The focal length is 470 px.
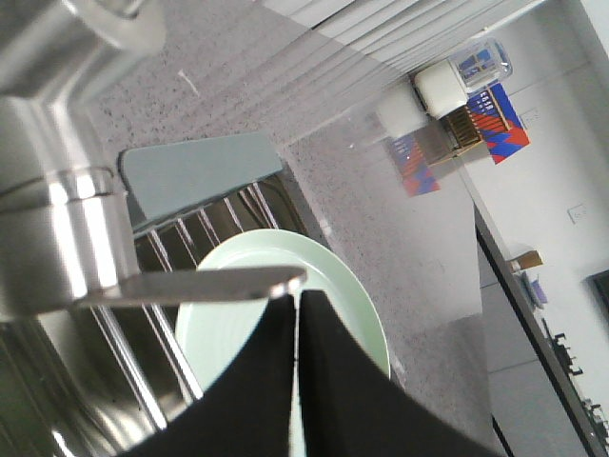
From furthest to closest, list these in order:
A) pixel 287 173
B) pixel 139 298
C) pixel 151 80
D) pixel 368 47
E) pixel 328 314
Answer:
pixel 368 47, pixel 287 173, pixel 151 80, pixel 139 298, pixel 328 314

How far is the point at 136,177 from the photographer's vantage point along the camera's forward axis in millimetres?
241

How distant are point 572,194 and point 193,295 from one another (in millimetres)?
2752

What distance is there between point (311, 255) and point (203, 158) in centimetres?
15.7

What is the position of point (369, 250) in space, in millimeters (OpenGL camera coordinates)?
(91, -48, -541)

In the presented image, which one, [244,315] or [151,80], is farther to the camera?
[244,315]

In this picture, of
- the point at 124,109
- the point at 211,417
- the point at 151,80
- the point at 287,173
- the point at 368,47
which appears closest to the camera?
the point at 211,417

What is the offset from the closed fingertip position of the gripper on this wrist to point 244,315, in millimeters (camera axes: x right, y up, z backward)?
(-36, -51, -239)

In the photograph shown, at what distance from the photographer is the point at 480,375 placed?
717 millimetres

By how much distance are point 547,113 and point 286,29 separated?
7.311ft

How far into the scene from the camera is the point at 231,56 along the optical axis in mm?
431

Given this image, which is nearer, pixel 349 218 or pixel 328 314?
pixel 328 314

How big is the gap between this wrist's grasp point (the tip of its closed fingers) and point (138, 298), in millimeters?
40

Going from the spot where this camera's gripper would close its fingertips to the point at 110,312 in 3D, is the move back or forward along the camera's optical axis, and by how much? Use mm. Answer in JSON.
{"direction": "forward", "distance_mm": 145}

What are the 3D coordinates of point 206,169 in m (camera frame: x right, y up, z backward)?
(-0.054, 0.025, -0.297)

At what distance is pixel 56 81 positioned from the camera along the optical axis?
0.121 m

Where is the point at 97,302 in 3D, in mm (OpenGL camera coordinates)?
(-50, -24, -123)

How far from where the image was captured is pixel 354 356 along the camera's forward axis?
0.084 m

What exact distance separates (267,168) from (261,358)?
30.4 cm

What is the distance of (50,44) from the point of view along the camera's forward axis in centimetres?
11.4

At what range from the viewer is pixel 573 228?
8.081ft

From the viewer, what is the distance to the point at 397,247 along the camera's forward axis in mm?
646

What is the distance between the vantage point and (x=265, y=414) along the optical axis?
0.066m

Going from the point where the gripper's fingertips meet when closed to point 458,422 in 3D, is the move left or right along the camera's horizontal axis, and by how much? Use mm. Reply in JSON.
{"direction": "right", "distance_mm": 191}

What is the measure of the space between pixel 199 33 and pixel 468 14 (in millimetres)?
1080

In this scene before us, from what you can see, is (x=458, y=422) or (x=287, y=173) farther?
(x=458, y=422)
